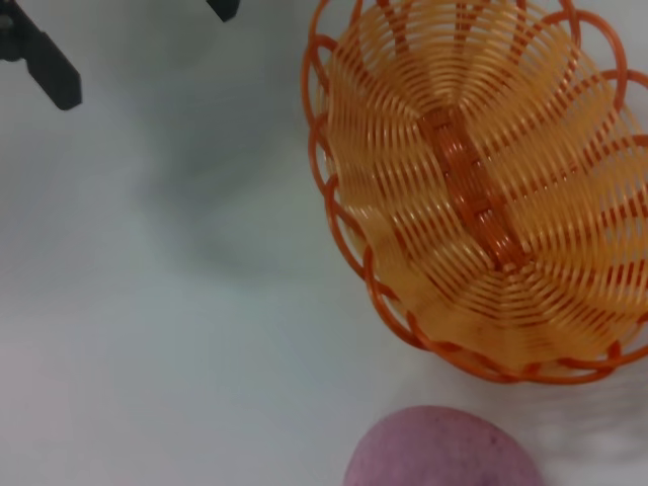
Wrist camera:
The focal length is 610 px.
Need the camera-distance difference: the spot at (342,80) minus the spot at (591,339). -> That's about 43 mm.
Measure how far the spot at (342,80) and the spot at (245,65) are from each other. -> Roughly 64 mm.
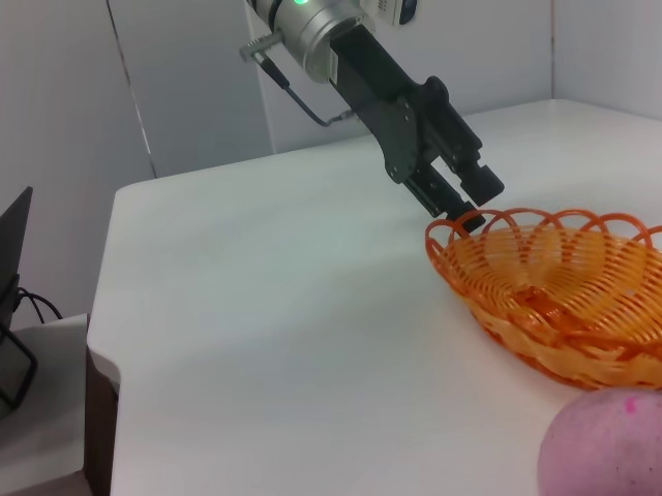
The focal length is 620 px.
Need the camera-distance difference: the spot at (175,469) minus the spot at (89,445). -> That's about -422 mm.
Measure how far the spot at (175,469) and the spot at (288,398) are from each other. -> Roughly 64 mm.
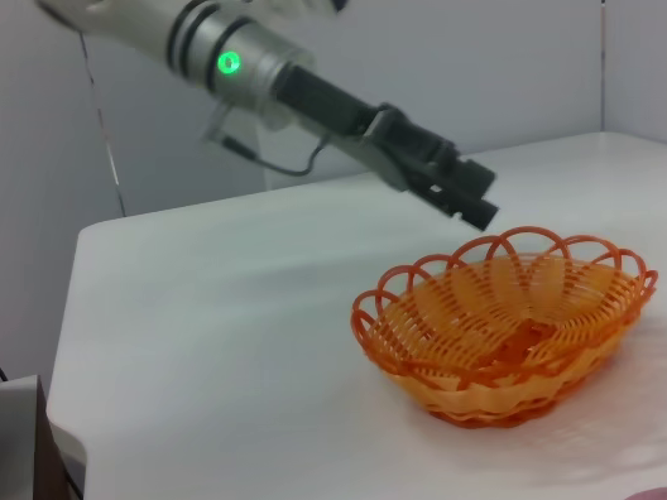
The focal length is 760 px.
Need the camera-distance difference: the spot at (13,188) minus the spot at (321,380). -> That's about 694 mm.
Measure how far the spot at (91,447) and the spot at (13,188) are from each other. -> Roughly 825 mm.
